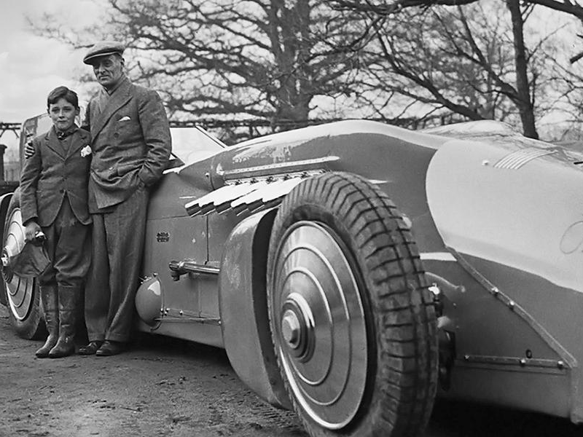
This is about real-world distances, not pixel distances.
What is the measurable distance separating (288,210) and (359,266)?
447mm

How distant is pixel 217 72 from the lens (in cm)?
2113

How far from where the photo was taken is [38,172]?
5.73m

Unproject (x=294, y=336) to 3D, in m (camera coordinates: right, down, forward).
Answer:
(0.01, 0.38, 3.12)

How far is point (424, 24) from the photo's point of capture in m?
13.9

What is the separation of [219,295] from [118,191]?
1.90m

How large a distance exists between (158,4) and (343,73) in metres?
8.13

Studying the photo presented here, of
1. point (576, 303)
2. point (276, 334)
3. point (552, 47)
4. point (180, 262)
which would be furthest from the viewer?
point (552, 47)

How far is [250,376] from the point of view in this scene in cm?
354

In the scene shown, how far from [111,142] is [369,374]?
3140mm

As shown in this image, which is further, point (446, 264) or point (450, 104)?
point (450, 104)

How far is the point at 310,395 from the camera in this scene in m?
3.13

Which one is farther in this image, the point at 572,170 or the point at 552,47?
the point at 552,47

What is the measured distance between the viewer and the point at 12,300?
6539 millimetres

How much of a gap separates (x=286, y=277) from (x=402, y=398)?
27.0 inches

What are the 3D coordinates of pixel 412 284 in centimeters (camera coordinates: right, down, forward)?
(35, 19, 278)

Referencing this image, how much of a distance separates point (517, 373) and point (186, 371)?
93.5 inches

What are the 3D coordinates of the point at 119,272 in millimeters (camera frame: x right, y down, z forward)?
(-974, 308, 5475)

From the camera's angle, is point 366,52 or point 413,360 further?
point 366,52

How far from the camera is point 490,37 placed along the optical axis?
1410 centimetres

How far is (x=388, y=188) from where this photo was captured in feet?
11.2

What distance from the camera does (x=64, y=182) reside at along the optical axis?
5.59 m

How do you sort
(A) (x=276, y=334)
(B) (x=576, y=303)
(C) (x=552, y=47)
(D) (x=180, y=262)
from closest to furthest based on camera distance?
(B) (x=576, y=303)
(A) (x=276, y=334)
(D) (x=180, y=262)
(C) (x=552, y=47)
